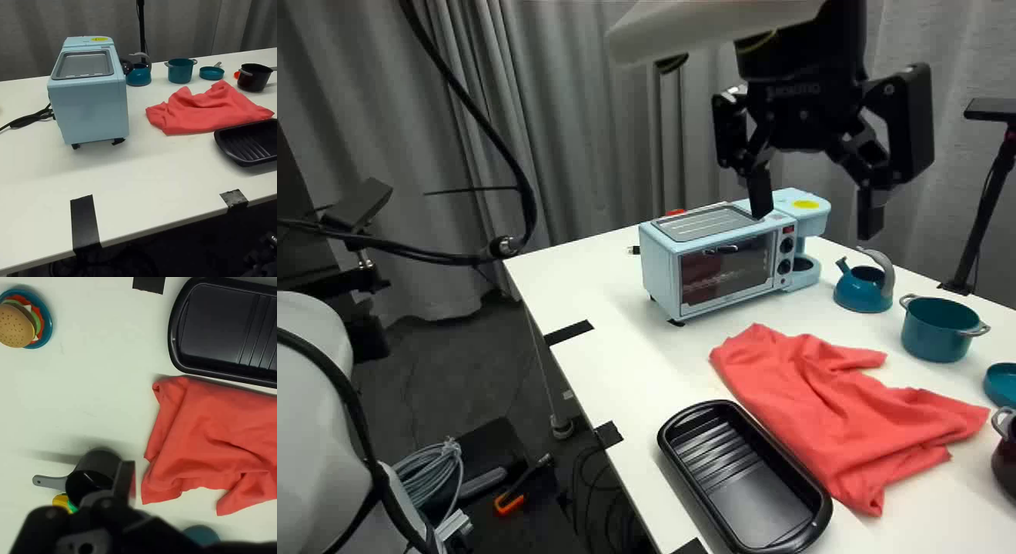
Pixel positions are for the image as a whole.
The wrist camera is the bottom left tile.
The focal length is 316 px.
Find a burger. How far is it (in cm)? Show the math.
Position in the image: (11, 325)
Edge pixels: (2, 343), (31, 303)
Apparent span = √((31 - 2)² + (343 - 303)²) = 49 px
Physical span ≈ 7.7 cm
Depth = focal length · physical span / apparent span = 316 · 7.7 / 49 = 49.7 cm
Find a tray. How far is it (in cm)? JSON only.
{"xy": [214, 329], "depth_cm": 52.1}
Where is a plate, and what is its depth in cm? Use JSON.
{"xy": [48, 323], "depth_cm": 52.2}
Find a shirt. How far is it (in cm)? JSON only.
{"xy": [233, 436], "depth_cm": 61.3}
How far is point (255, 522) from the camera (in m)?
0.75
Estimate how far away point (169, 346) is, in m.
0.53
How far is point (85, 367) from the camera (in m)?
0.58
